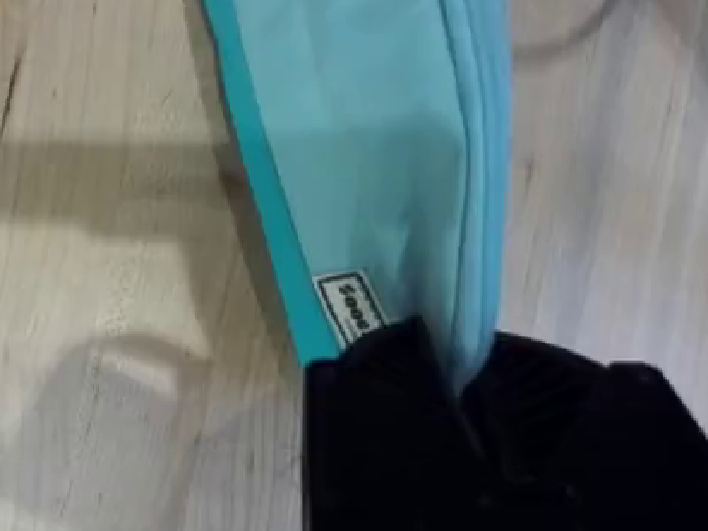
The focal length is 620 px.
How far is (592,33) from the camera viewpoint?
11.52 inches

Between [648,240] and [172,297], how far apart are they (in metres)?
0.217

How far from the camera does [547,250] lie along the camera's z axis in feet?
0.940

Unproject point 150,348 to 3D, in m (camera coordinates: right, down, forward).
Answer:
(-0.079, 0.032, 0.234)

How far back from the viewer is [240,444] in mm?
245

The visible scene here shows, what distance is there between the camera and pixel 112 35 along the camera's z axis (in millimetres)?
230

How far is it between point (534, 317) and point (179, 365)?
0.156m

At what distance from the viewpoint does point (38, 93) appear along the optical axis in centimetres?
22.2

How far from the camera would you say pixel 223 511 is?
0.243 meters

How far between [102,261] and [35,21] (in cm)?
9.0

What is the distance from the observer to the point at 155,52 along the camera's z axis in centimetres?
23.4

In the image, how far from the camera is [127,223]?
0.759 ft

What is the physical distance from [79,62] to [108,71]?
0.011m

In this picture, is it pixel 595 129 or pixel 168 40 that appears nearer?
pixel 168 40

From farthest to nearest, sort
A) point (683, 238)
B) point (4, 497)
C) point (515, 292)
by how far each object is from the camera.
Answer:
point (683, 238)
point (515, 292)
point (4, 497)

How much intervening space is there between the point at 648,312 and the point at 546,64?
0.123 metres

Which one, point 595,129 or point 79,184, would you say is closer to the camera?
point 79,184

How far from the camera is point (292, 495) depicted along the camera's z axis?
25.1 centimetres

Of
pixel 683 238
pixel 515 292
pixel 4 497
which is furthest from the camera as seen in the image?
pixel 683 238

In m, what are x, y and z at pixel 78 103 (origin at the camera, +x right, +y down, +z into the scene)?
(-0.103, -0.060, 0.226)

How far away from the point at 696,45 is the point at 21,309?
31.7 cm

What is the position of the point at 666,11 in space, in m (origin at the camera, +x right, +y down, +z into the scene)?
(0.141, -0.116, 0.304)
